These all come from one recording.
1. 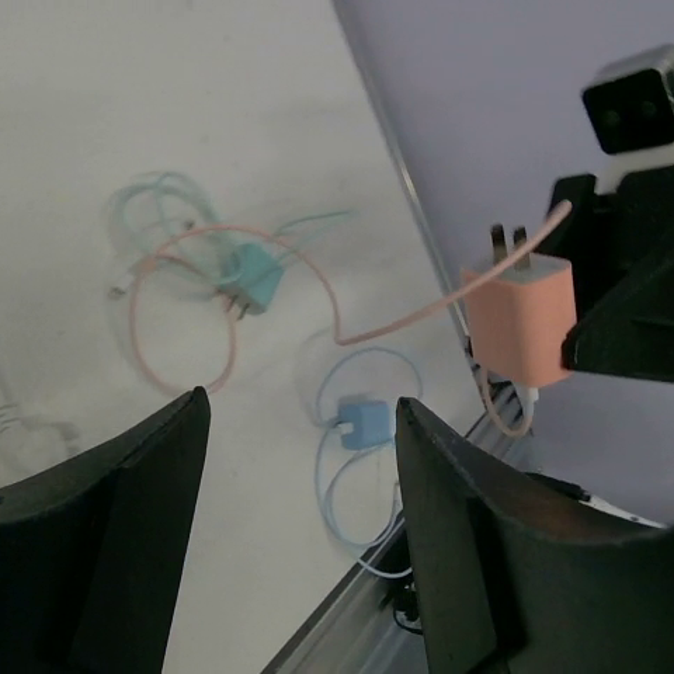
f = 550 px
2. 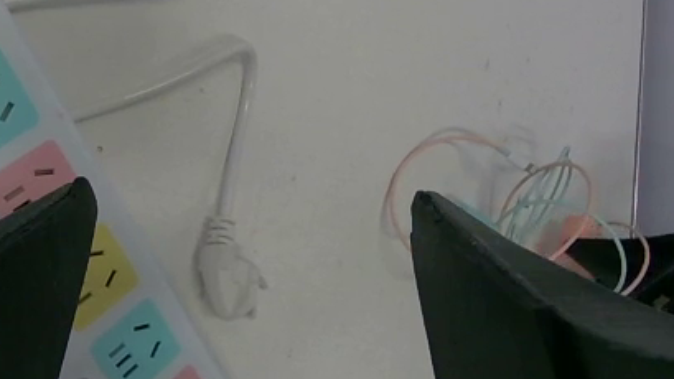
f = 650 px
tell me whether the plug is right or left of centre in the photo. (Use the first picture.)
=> Right.
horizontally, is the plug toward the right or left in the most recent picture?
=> Left.
